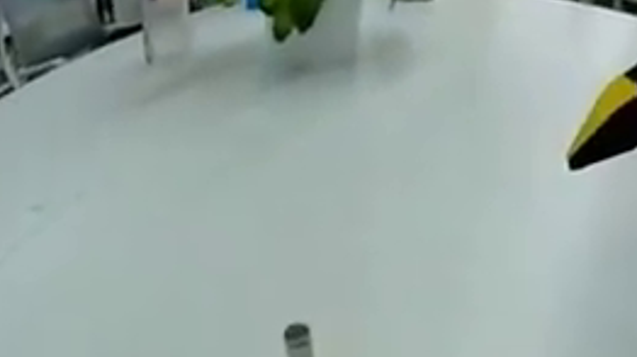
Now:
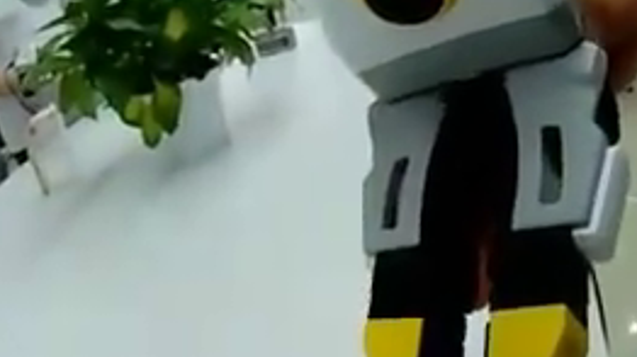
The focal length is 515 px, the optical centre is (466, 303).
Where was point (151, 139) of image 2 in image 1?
[281, 32]
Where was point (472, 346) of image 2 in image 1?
[603, 315]
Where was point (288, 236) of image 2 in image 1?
[413, 159]
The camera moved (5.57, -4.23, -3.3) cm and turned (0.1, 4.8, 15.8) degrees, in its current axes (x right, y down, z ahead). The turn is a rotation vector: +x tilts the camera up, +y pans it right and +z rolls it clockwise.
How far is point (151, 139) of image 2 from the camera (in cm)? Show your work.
Match in image 1: (281, 32)
Lens distortion: too large to triangulate
Estimated depth ~ 58.3 cm
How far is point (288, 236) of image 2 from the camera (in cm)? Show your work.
Match in image 1: (413, 159)
Lens distortion: too large to triangulate
Estimated depth ~ 48.8 cm
